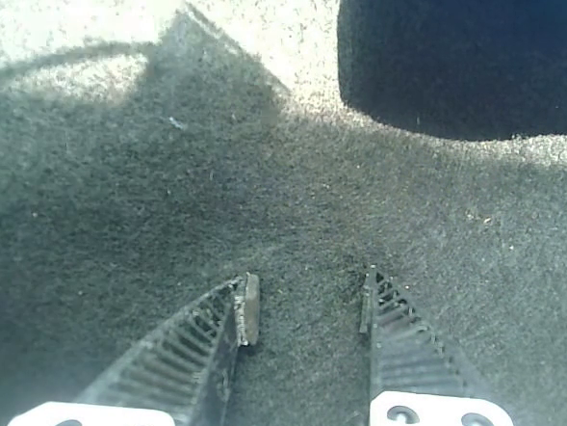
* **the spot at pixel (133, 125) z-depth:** 0.119 m.
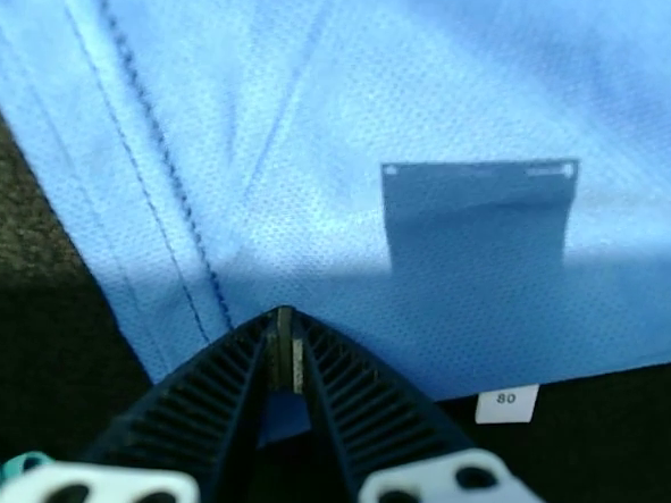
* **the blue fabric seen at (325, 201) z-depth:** 0.123 m.
